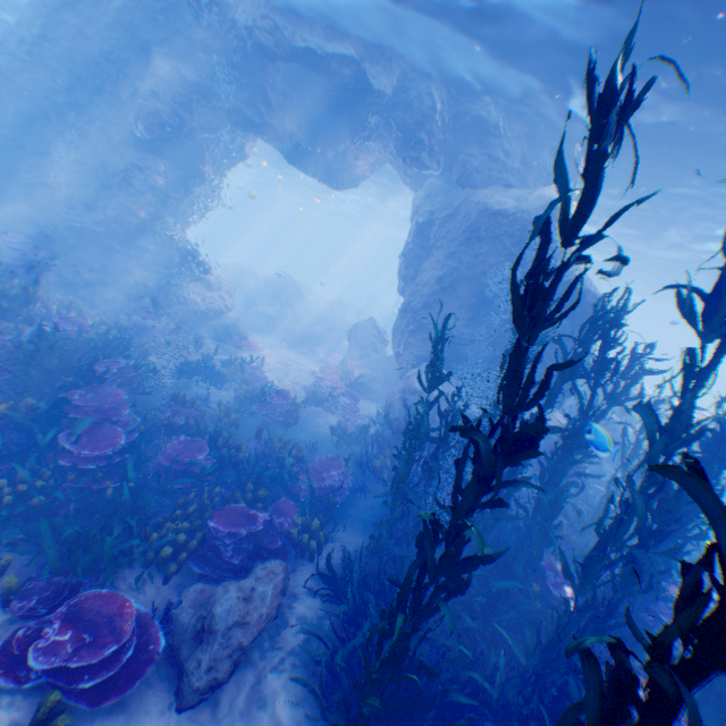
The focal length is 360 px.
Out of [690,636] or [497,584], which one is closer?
[690,636]

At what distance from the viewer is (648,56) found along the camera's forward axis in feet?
29.0

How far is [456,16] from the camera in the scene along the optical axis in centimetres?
948

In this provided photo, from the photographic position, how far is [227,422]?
11.5 metres

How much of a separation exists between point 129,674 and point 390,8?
15.2 meters

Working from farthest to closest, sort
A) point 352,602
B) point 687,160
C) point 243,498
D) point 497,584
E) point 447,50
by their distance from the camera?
1. point 687,160
2. point 447,50
3. point 243,498
4. point 497,584
5. point 352,602

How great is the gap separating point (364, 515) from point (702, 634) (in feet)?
26.1

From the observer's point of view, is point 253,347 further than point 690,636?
Yes

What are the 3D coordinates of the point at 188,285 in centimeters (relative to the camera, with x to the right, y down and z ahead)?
(-786, -351, 1639)

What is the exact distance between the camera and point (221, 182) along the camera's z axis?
1891cm

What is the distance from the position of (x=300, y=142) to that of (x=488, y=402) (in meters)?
13.5

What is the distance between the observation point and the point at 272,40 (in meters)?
11.2

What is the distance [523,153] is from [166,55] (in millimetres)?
13542

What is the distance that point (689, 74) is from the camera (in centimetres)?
900

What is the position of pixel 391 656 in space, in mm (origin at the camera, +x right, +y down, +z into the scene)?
(316, 3208, 3971)

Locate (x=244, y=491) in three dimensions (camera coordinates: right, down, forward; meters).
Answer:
(-2.85, 3.10, 8.73)

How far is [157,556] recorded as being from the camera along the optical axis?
660 centimetres

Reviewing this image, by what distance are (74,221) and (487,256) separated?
52.8 feet

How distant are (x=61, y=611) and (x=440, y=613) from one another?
19.6ft

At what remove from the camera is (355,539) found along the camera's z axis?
859cm

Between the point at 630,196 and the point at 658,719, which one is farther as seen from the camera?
the point at 630,196

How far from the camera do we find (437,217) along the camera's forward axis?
46.6ft

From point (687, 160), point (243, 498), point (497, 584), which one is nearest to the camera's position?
point (497, 584)
